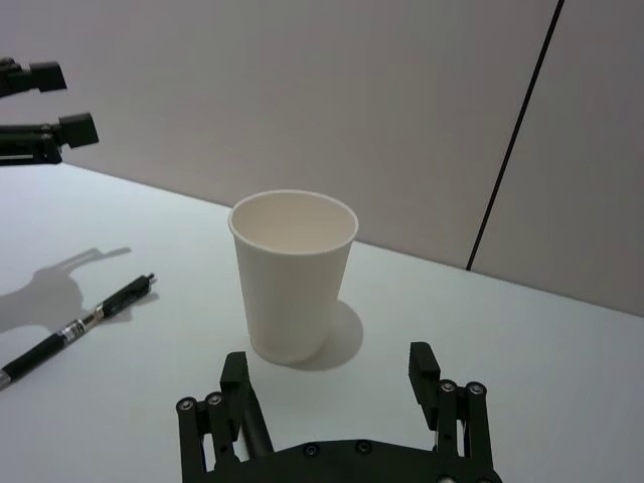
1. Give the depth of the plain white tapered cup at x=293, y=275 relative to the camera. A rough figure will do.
25cm
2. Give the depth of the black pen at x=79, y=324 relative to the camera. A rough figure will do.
31cm
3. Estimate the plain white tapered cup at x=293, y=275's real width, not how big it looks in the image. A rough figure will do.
7cm
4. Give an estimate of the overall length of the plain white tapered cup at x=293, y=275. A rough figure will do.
13cm
